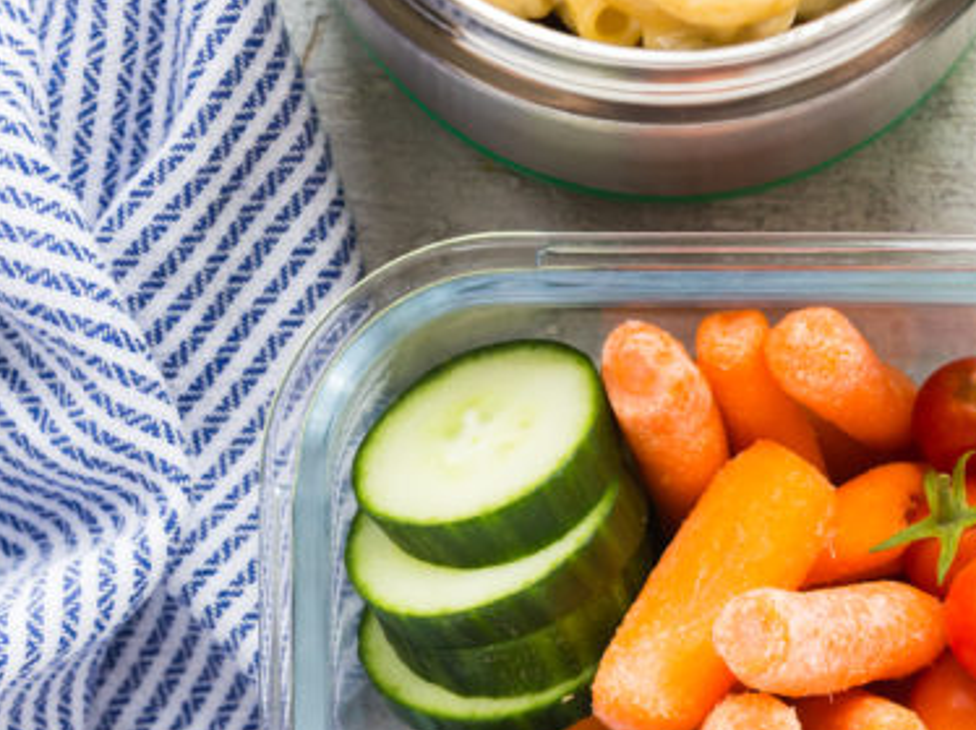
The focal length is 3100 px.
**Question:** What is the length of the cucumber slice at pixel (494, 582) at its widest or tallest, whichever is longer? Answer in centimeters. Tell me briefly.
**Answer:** 4.1 cm.

